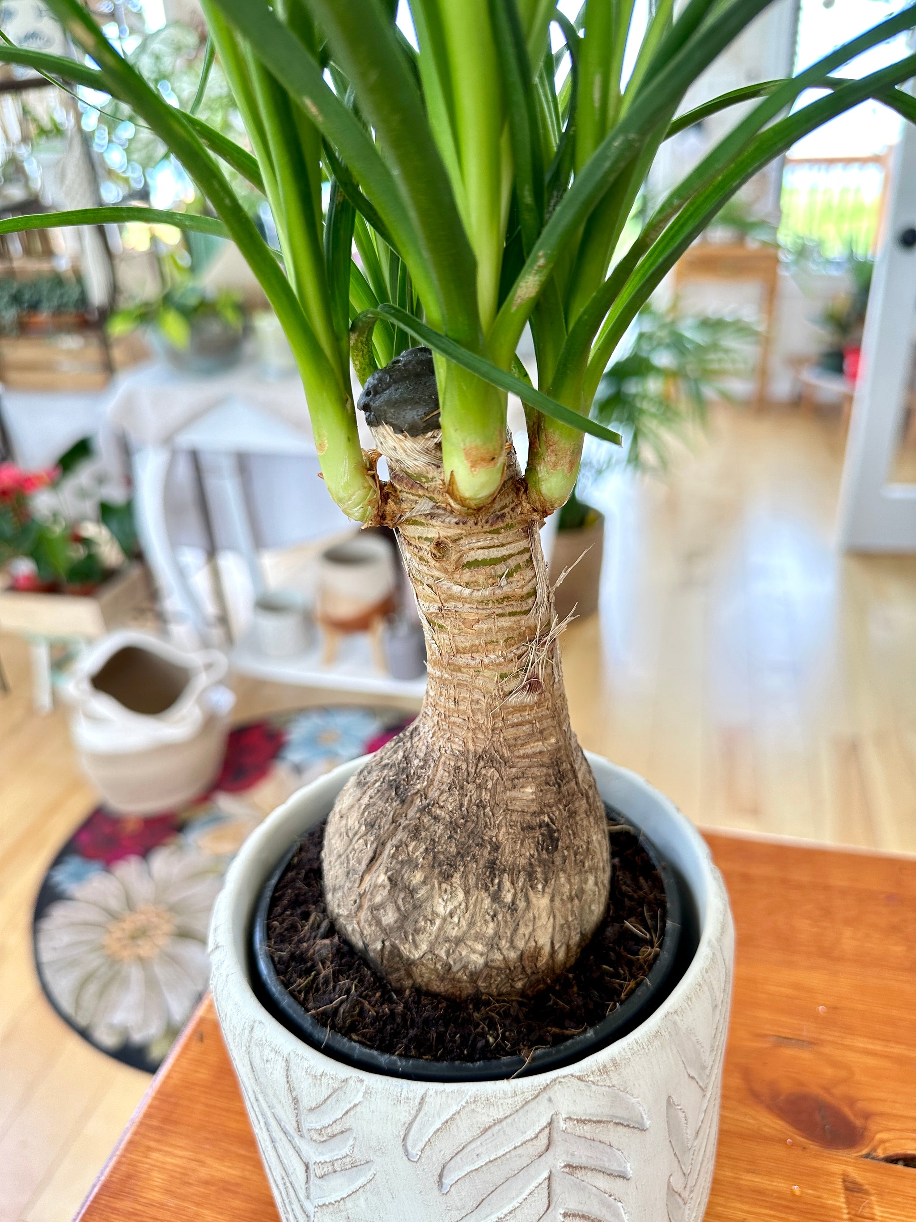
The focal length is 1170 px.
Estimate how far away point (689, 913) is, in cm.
44.1
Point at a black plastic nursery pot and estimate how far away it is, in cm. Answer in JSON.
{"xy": [491, 1068], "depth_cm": 39.0}
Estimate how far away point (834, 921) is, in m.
0.538
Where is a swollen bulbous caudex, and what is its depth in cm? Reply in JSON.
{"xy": [475, 751], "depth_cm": 42.0}
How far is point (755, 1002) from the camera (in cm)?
51.1
